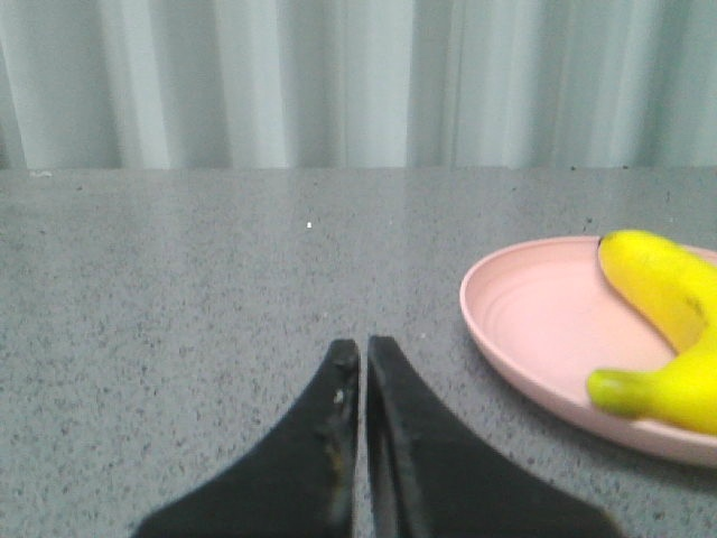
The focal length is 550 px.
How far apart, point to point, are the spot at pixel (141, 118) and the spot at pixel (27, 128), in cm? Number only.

13.0

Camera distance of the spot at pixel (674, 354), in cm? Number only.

29.9

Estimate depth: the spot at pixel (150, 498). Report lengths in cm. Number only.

21.2

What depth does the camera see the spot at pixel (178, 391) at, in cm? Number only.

27.3

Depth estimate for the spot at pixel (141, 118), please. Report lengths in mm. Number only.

675

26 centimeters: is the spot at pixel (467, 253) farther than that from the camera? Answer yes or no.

yes

